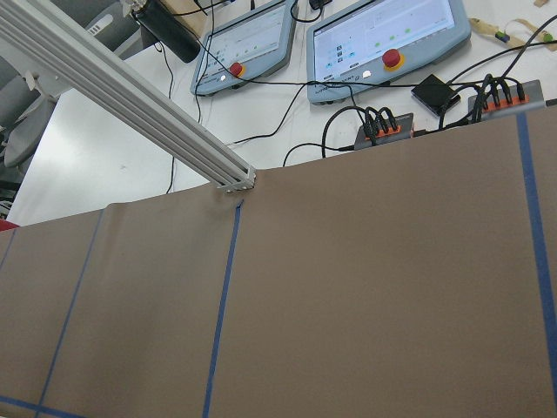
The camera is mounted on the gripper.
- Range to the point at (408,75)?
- around 69.1 centimeters
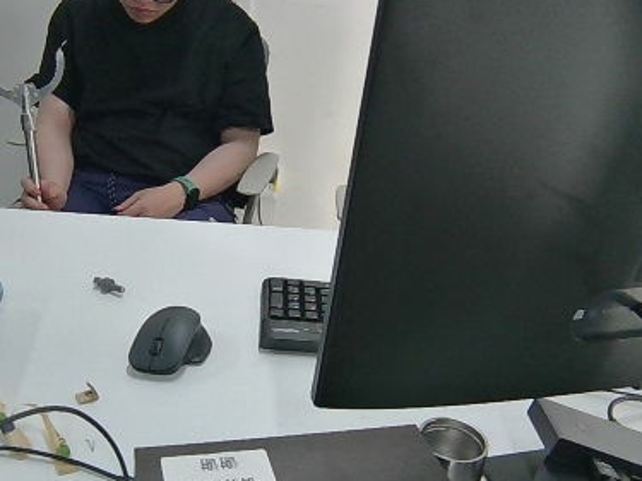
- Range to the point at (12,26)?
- around 214.8 centimeters
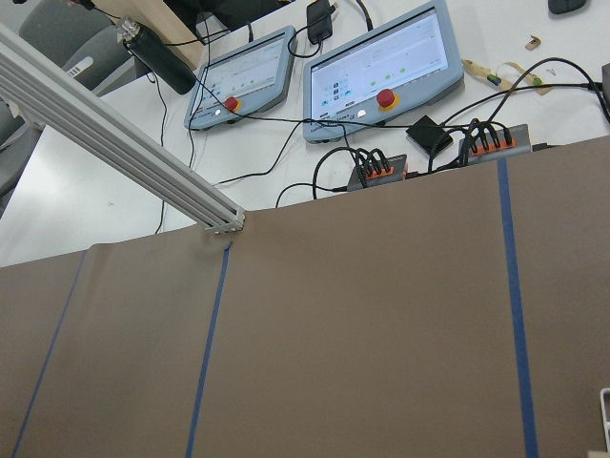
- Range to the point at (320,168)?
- around 80.3 centimeters
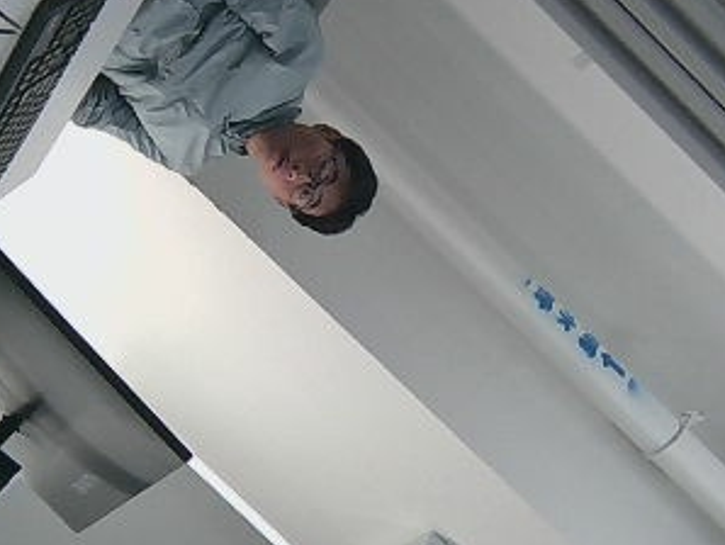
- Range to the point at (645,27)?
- around 54.8 centimeters
